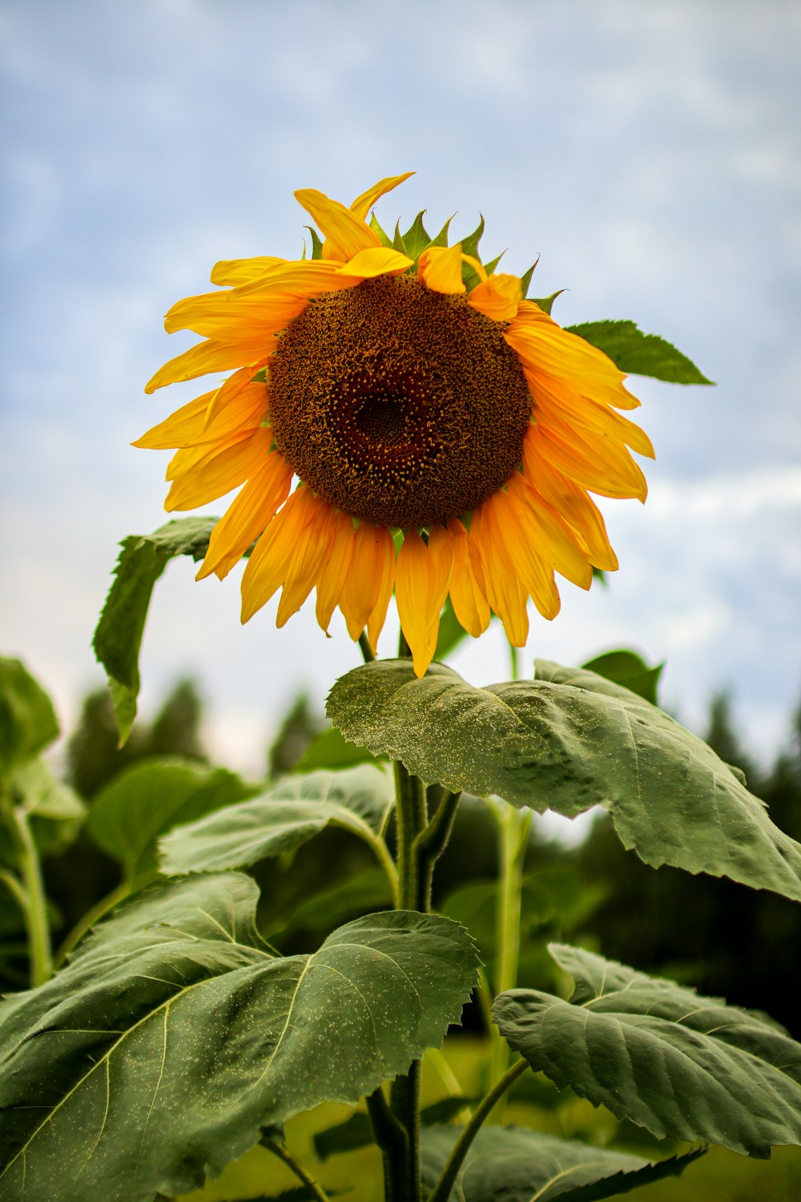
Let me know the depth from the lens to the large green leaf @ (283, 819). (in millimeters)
659 millimeters
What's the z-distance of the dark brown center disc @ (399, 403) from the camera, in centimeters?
58.2 centimeters
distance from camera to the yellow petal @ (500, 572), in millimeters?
595 millimeters
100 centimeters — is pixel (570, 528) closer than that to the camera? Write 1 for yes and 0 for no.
1
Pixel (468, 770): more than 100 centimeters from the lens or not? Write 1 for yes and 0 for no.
0
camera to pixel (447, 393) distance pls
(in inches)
22.5 inches
